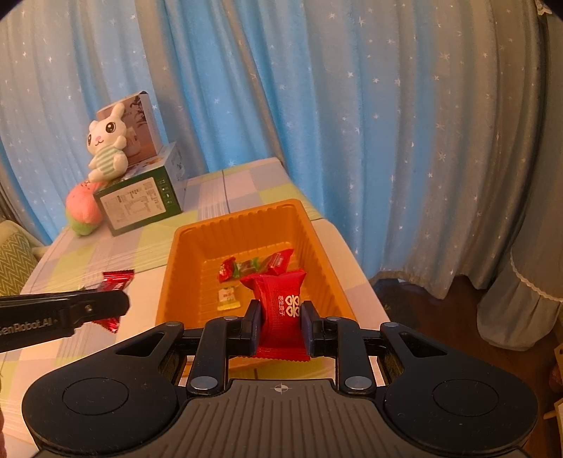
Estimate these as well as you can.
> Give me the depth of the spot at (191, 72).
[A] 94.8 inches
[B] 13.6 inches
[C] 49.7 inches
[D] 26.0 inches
[D]
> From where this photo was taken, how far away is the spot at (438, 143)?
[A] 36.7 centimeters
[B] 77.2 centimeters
[B]
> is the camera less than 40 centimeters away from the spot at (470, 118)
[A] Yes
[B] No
[B]
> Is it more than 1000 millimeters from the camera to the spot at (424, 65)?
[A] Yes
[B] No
[B]
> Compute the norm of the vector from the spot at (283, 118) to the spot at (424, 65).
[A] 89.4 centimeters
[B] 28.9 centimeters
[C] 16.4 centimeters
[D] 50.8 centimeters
[D]
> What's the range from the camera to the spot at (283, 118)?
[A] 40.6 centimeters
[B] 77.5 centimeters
[B]
